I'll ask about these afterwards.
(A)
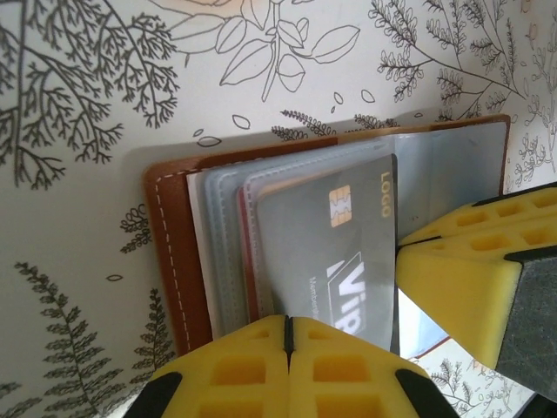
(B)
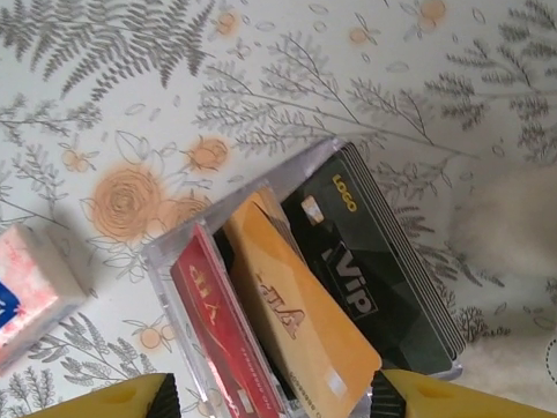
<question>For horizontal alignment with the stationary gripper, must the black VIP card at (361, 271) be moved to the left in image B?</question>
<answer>yep</answer>
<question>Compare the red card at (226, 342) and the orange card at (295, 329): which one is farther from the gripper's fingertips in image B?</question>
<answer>the red card</answer>
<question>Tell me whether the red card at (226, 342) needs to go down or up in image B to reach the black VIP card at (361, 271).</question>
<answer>up</answer>
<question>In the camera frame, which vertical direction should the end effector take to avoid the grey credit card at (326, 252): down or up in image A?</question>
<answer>down</answer>
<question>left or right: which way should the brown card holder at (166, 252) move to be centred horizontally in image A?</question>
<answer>right</answer>
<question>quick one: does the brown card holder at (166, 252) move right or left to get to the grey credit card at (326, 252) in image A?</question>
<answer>right</answer>
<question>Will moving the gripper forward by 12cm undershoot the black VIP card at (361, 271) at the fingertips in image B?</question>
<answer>nope</answer>
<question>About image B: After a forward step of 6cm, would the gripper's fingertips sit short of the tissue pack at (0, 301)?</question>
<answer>yep</answer>
